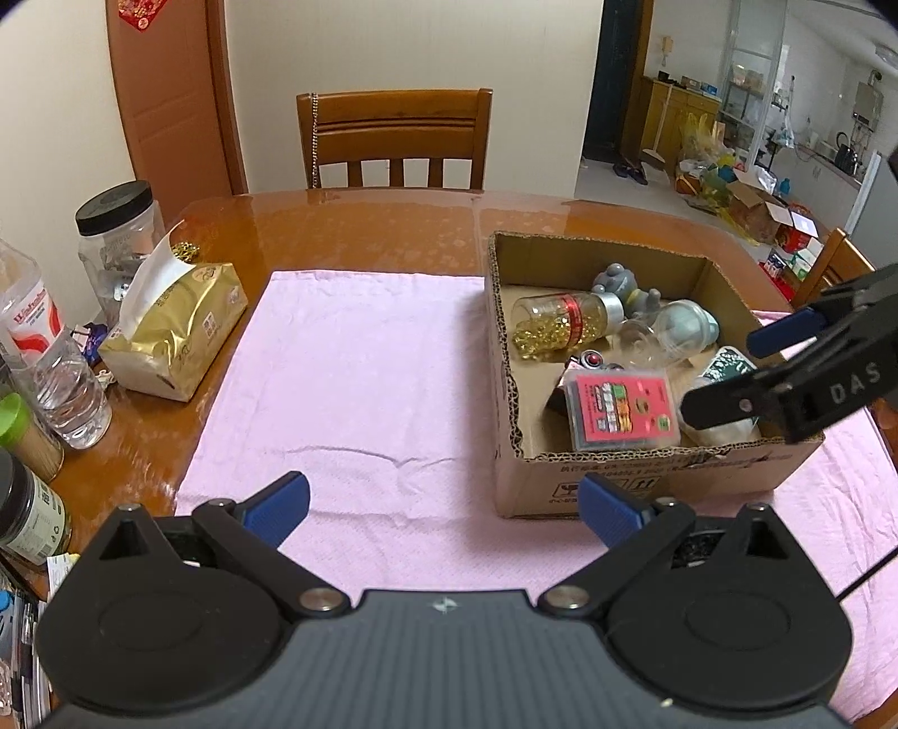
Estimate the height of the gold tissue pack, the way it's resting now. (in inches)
3.5 inches.
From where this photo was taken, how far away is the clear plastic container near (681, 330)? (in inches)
12.2 inches.
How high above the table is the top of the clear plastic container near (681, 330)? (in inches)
2.6 inches.
